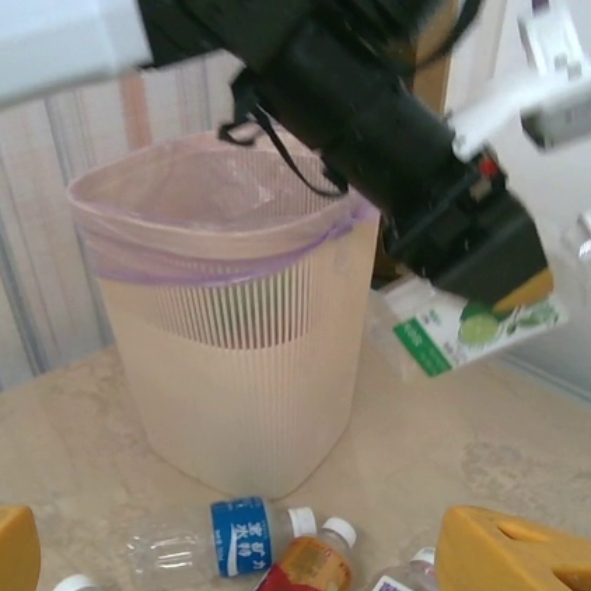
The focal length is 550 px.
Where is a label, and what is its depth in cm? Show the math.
Pixel: (241, 531)
Opposite edges: (236, 501), (247, 571)
Size in pixels = √((247 − 236)² + (571 − 501)²) = 71 px
True size ≈ 5.7 cm
Depth = focal length × true size ÷ size in pixels = 550 × 5.7 ÷ 71 = 44.2 cm
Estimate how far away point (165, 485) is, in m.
0.582
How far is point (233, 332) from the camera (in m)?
0.423
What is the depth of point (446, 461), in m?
0.580
